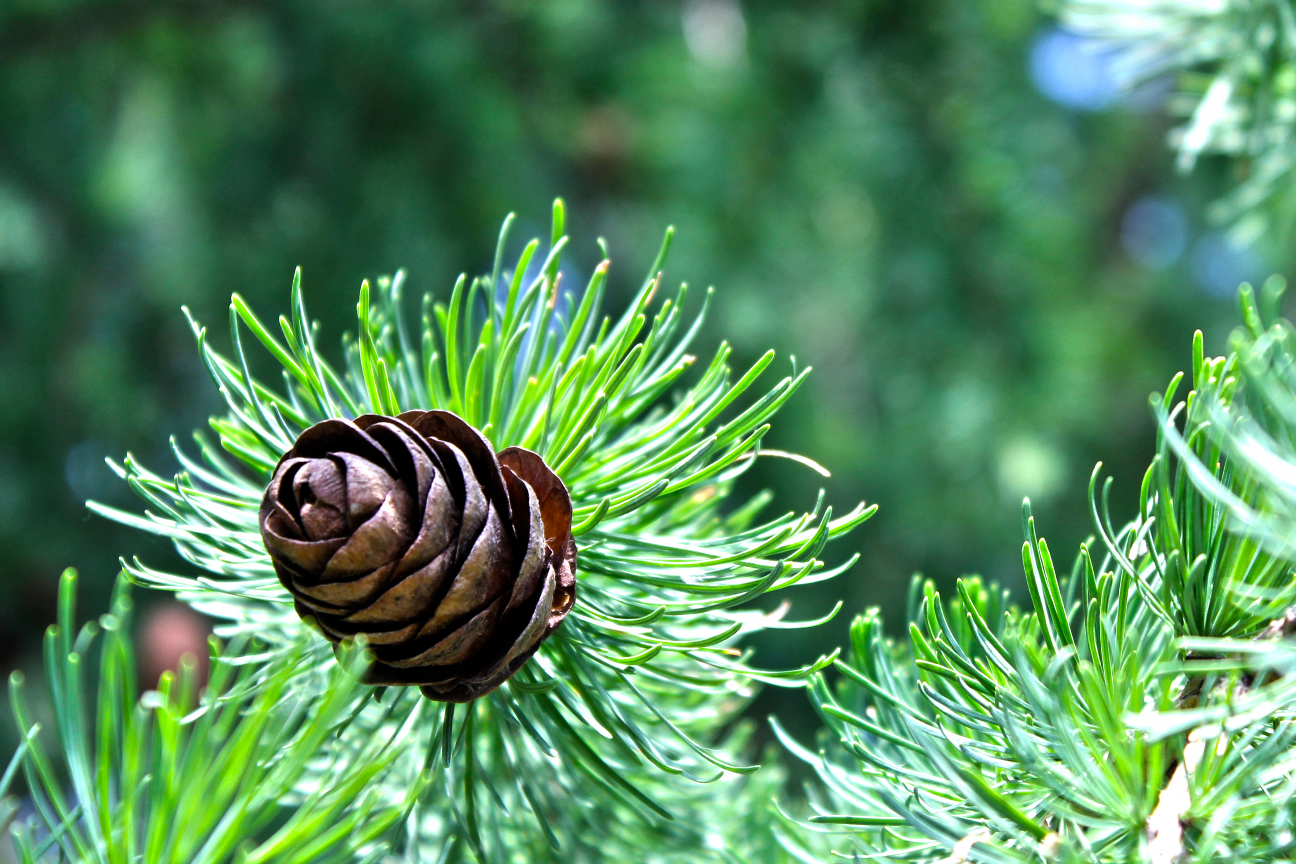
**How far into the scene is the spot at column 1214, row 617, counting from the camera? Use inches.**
4.5 inches

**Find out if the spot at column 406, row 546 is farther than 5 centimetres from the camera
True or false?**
True

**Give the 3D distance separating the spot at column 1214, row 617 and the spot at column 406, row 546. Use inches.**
2.8 inches

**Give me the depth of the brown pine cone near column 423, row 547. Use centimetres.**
11.5 centimetres

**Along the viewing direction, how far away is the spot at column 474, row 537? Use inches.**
4.6 inches

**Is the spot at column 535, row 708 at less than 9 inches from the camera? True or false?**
True

